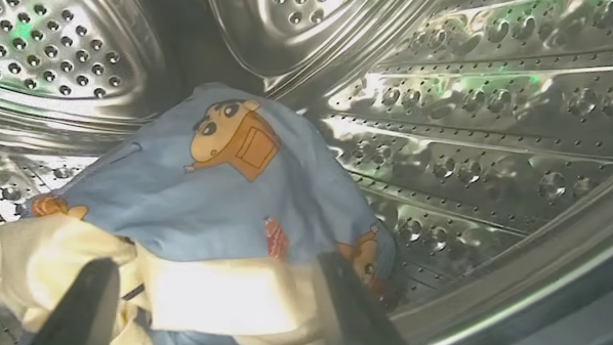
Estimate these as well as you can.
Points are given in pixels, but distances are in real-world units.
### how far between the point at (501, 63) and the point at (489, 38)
19 mm

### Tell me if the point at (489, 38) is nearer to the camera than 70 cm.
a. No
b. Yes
b.

